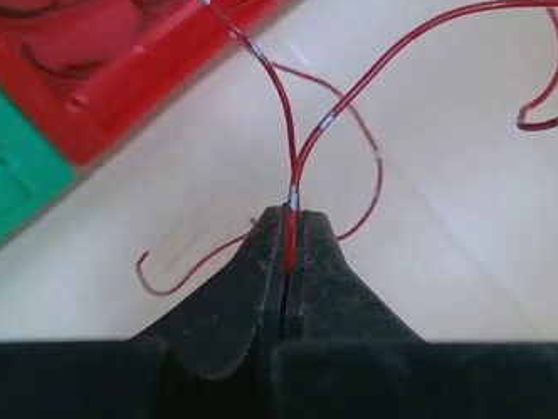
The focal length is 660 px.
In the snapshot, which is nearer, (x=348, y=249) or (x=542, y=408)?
(x=542, y=408)

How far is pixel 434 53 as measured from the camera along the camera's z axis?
0.299 m

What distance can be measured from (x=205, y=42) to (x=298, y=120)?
59 millimetres

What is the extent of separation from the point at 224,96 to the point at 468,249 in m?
0.130

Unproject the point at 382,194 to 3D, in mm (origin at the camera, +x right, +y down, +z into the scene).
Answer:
(46, -7, 292)

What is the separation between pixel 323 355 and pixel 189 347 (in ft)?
0.145

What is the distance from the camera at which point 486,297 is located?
0.986 ft

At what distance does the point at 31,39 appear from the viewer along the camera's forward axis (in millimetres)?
259

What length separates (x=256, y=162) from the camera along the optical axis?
11.06 inches

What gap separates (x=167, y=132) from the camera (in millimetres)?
274

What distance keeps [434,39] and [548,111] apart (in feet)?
0.223

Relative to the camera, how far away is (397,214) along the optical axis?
0.962ft

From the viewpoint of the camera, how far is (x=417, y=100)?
0.297m

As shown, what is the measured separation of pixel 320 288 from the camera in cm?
9.6

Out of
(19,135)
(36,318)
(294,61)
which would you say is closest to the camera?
(19,135)

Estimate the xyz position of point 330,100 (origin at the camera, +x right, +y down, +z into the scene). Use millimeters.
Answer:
(23, -49, 288)

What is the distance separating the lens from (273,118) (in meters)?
0.283

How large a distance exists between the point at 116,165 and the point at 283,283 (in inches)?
7.23

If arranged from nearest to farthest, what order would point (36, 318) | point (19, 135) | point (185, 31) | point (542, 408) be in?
point (542, 408), point (19, 135), point (185, 31), point (36, 318)

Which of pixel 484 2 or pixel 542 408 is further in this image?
pixel 484 2

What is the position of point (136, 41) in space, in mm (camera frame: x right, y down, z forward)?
(-49, -59, 229)

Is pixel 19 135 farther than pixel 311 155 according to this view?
No

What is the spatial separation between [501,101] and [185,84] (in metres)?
0.149
